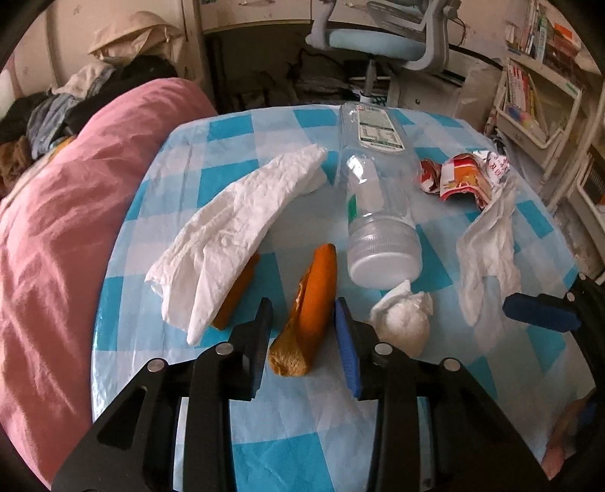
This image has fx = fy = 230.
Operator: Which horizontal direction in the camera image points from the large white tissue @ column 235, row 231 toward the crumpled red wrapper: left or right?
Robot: right
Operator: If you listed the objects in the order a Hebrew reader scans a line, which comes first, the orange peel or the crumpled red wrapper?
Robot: the crumpled red wrapper
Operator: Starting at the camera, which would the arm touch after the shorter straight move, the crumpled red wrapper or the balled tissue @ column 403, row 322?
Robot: the balled tissue
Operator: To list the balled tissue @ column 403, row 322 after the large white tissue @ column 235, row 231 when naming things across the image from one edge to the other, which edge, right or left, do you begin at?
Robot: left
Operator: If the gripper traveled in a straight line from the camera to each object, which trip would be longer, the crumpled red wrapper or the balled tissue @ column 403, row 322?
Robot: the crumpled red wrapper
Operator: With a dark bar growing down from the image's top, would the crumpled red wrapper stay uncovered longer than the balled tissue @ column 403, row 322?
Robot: no
